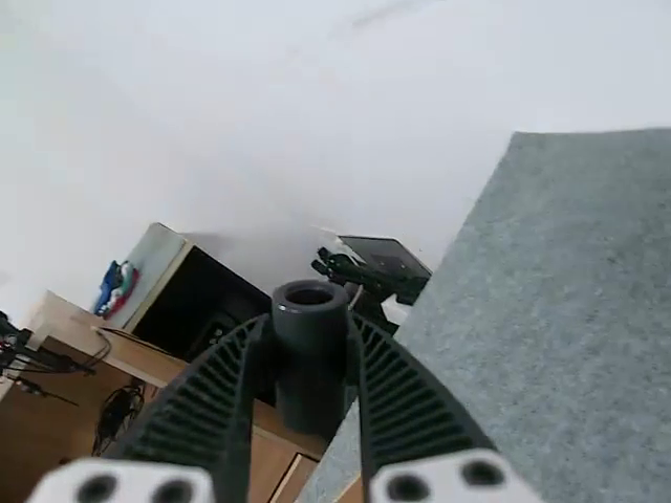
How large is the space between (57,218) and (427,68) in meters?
1.088

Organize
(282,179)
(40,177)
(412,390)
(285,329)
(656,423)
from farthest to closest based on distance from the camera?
1. (40,177)
2. (282,179)
3. (656,423)
4. (285,329)
5. (412,390)

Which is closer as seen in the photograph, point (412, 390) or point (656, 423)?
point (412, 390)

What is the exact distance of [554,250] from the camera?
0.460 m

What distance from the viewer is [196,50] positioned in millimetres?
775

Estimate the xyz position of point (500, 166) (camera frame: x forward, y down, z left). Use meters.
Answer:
(0.569, -0.095, -0.206)

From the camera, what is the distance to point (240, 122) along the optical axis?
0.895 meters

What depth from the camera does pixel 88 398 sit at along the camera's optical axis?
41.33 inches

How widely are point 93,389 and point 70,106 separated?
2.200 ft

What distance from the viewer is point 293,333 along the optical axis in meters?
0.125

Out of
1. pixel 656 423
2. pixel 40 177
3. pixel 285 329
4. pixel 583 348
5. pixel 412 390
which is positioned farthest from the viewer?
pixel 40 177

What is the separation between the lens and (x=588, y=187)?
467 mm

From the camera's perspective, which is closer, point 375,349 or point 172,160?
point 375,349

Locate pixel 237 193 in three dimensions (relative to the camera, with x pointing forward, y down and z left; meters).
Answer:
(1.222, -0.134, 0.233)

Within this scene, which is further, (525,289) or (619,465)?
(525,289)

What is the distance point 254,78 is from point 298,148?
152mm

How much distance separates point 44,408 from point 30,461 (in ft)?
0.469

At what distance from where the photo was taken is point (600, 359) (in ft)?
1.253

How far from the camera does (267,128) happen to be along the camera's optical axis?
859 millimetres

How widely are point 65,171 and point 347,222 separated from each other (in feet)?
2.461

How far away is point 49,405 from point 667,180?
3.764 feet

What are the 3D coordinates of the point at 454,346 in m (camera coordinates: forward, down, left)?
(0.491, 0.104, -0.130)

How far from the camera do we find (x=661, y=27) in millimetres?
387
